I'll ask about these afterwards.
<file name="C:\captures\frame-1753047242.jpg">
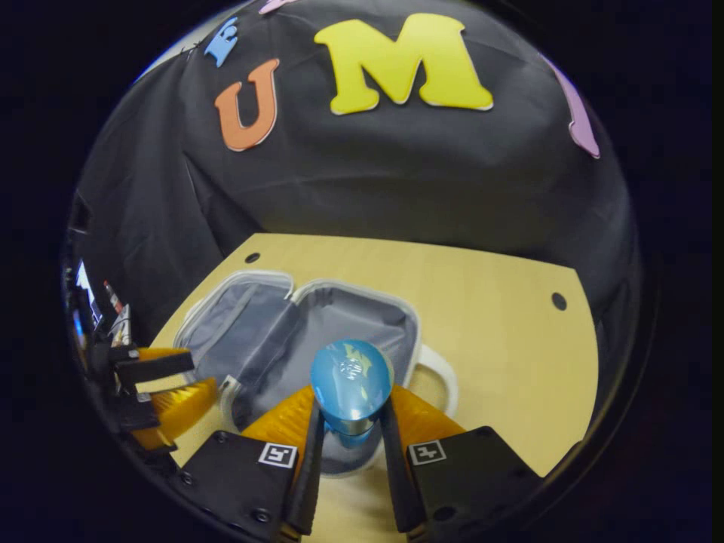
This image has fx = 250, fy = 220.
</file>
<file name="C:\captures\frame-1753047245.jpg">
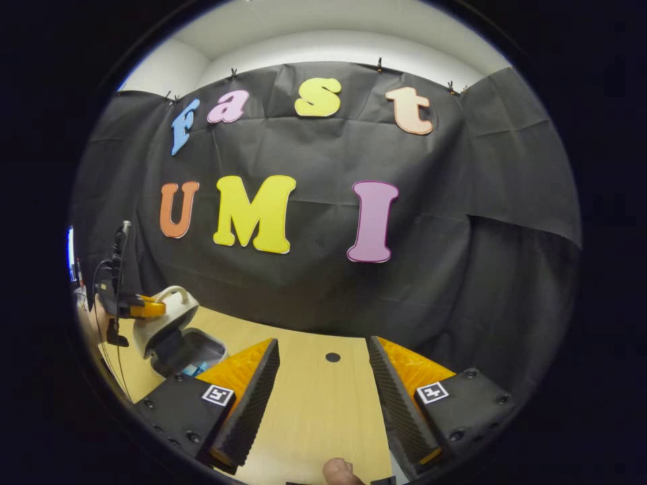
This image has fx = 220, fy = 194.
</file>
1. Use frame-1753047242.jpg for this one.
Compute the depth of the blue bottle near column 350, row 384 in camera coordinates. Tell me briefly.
Somewhere near 3.4 inches.
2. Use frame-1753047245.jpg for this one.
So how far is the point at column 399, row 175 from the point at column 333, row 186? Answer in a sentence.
The distance is about 9.4 inches.
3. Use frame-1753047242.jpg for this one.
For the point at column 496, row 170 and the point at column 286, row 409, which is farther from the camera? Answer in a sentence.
The point at column 496, row 170 is deeper.
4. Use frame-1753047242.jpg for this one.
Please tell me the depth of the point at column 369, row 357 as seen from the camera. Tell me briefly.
Looks like 3.9 inches.
